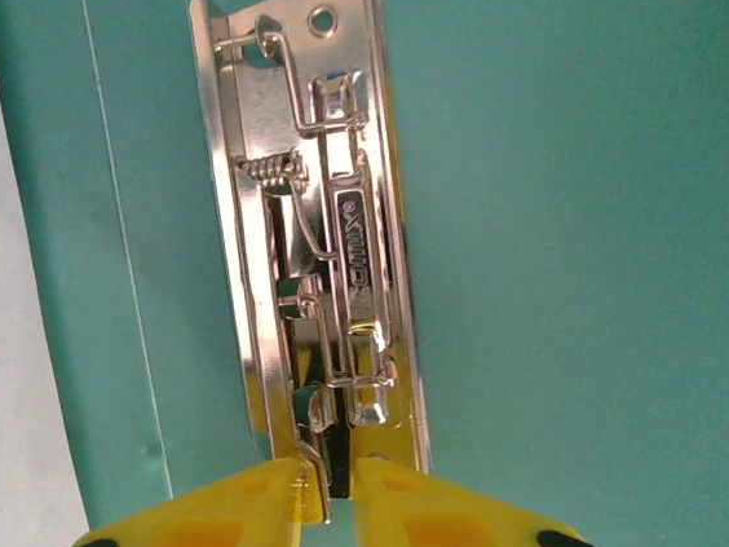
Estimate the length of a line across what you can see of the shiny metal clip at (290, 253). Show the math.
Actual size ≈ 3.4 cm
Opposite edges: (227, 261), (402, 239)
Size in pixels = √((402 - 227)² + (261 - 239)²) = 176 px
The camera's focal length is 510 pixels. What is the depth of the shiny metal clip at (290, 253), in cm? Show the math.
Depth = focal length · actual size / size in pixels = 510 · 3.4 / 176 = 9.9 cm
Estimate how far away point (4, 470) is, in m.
0.107
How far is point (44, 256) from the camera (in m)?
0.102
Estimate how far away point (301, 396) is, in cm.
9.8
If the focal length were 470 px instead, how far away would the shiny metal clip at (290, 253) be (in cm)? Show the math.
Depth = focal length · actual size / size in pixels = 470 · 3.4 / 176 = 9.1 cm
